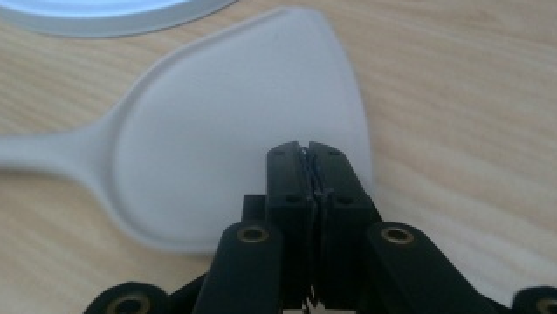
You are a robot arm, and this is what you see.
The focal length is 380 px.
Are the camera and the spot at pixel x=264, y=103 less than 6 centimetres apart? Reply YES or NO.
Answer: NO
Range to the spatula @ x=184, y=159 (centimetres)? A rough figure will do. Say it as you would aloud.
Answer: Fourteen centimetres
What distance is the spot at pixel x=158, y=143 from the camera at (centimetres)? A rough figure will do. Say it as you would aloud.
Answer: Fourteen centimetres
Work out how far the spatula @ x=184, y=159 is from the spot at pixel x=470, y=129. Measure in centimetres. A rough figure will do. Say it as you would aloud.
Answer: Twelve centimetres
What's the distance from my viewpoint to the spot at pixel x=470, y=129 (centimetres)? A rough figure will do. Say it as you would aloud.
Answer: Seventeen centimetres
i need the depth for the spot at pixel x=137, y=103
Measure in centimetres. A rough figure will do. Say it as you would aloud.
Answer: Sixteen centimetres
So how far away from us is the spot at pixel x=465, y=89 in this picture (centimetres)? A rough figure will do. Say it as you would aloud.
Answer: Eighteen centimetres
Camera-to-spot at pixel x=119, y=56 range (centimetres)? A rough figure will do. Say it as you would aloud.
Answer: Eighteen centimetres
